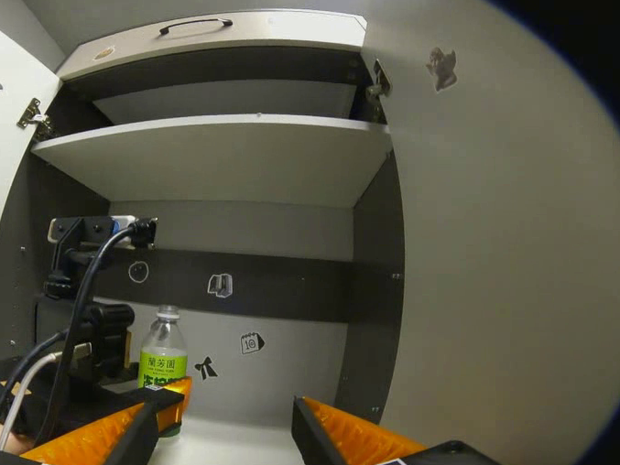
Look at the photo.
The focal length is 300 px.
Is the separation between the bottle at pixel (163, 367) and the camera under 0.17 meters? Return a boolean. False
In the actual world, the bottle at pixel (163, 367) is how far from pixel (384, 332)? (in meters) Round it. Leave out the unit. 0.26
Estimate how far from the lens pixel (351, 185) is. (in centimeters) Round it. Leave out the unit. 44
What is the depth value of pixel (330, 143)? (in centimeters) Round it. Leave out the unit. 34
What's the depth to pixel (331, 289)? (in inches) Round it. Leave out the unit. 19
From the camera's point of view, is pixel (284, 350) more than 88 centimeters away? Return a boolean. False
